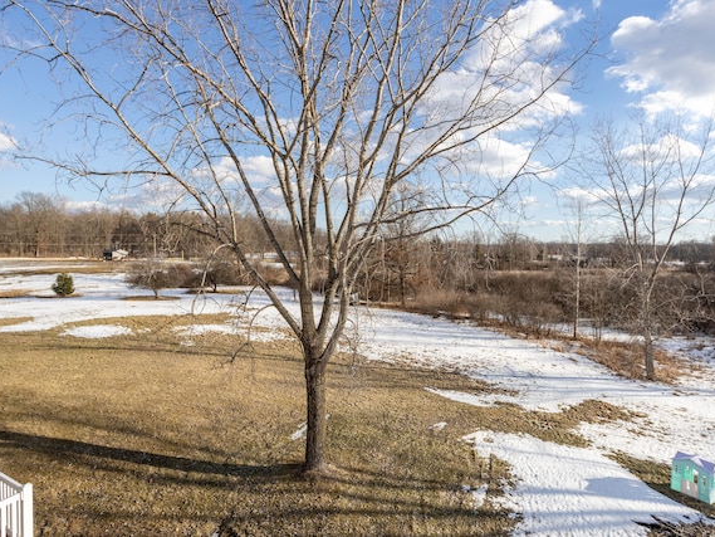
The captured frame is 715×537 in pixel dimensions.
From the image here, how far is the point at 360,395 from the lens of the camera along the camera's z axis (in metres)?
8.25

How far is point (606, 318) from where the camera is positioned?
63.6 feet

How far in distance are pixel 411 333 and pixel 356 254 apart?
503 inches

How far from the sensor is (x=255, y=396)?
305 inches

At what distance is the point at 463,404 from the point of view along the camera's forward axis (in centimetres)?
819

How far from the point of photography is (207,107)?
146 inches

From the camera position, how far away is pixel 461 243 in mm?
3870

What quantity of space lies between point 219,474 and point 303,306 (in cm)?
236

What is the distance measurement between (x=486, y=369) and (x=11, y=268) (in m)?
45.9

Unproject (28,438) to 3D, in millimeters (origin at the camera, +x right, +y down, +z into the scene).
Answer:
(-4443, 2291, 5452)

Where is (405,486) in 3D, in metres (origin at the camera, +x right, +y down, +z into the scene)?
(0.57, 2.57, 4.77)

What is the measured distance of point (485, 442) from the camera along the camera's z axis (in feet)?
20.2

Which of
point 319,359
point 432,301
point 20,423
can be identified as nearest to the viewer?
point 319,359

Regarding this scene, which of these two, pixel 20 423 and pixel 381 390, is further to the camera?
pixel 381 390

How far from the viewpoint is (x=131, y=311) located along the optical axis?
17349mm

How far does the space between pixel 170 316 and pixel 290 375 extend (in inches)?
353

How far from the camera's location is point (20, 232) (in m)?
55.5

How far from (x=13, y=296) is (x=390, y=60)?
86.7 ft

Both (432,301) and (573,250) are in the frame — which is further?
(432,301)

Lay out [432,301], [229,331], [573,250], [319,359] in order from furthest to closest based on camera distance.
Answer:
[432,301] > [573,250] > [229,331] > [319,359]

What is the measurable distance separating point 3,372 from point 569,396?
40.5 ft

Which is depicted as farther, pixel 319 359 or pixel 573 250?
pixel 573 250

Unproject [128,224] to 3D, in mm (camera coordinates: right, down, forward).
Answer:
(-2535, -488, 4482)
